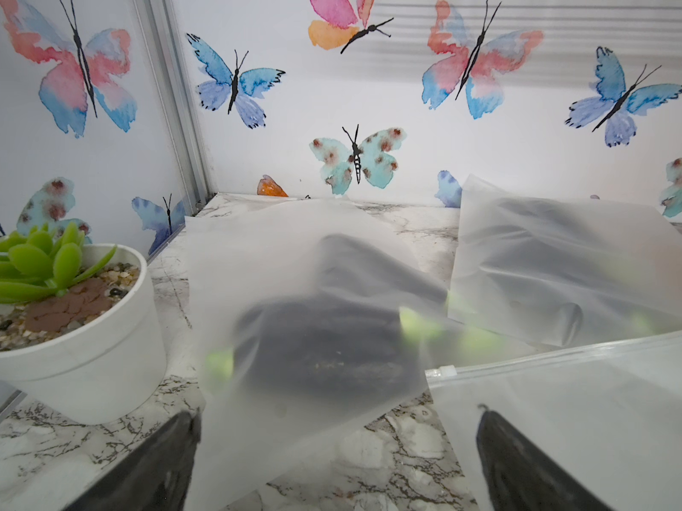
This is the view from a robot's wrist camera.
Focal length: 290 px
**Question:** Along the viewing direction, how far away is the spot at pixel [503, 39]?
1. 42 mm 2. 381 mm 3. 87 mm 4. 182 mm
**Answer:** 2. 381 mm

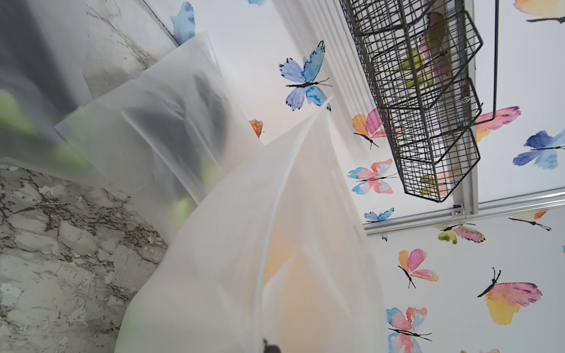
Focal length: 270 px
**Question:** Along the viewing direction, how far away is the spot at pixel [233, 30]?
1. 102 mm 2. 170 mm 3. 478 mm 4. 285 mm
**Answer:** 3. 478 mm

